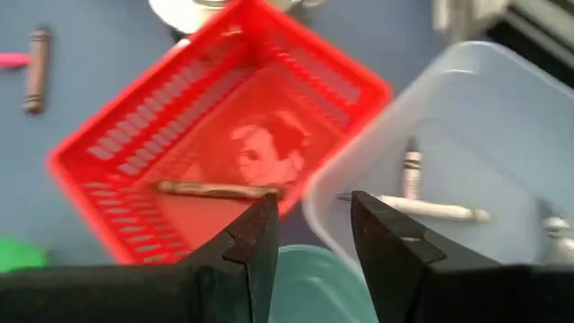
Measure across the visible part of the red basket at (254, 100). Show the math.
Actual size ≈ 15.2 cm
Opposite edges: (100, 240), (329, 46)
Size in the image = √((329 - 100)² + (240 - 46)²) = 300 px
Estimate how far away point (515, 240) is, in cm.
16.8
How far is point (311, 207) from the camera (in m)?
0.13
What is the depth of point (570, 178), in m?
0.15
